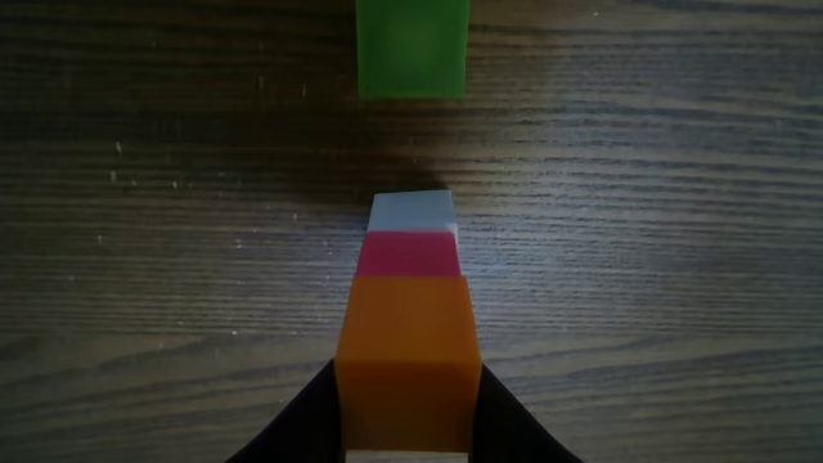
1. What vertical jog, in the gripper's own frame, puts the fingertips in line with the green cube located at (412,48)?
Go 7.0 cm up.
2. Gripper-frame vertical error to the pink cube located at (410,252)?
Move the gripper 2.3 cm up.
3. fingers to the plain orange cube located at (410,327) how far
Estimated at 2.2 cm.
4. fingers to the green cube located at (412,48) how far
Estimated at 7.9 cm.
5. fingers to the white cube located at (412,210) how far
Estimated at 5.2 cm.
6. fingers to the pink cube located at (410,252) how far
Estimated at 3.2 cm.
